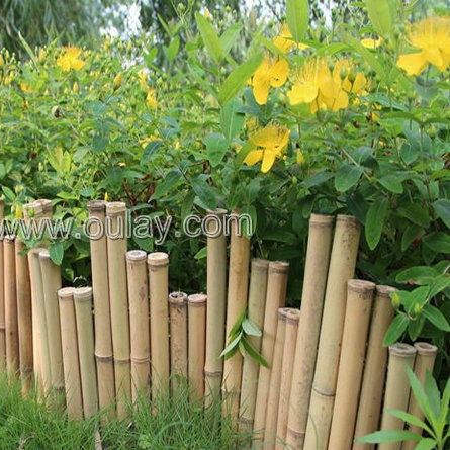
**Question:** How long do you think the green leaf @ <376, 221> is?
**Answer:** Looks like 2.1 inches.

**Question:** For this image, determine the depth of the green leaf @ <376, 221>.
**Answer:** Around 41.0 inches.

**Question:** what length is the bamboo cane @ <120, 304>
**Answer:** 10.6 inches end to end.

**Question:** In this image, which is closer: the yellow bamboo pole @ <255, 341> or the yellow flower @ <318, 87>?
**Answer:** Going with the yellow flower.

